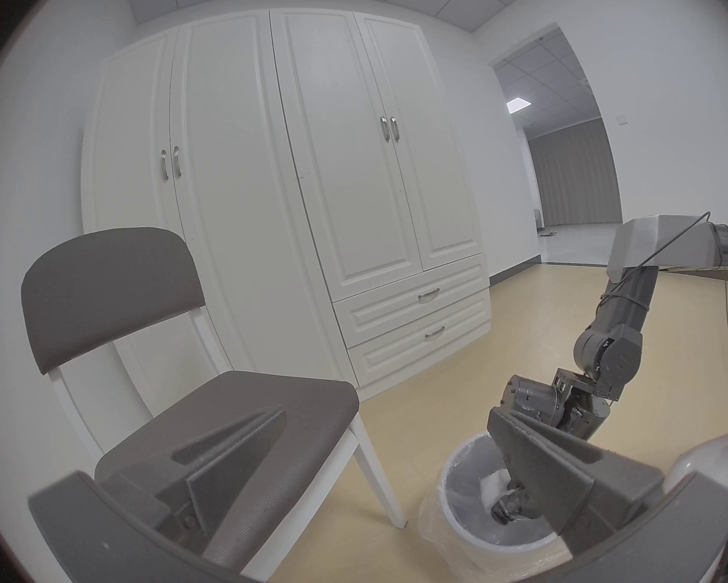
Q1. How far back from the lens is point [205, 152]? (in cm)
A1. Approximately 57.8 centimeters.

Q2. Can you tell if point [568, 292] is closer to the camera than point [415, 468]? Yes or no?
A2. No.

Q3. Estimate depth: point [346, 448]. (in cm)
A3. Approximately 26.5 centimeters.

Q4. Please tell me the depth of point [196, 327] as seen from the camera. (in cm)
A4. Approximately 44.7 centimeters.

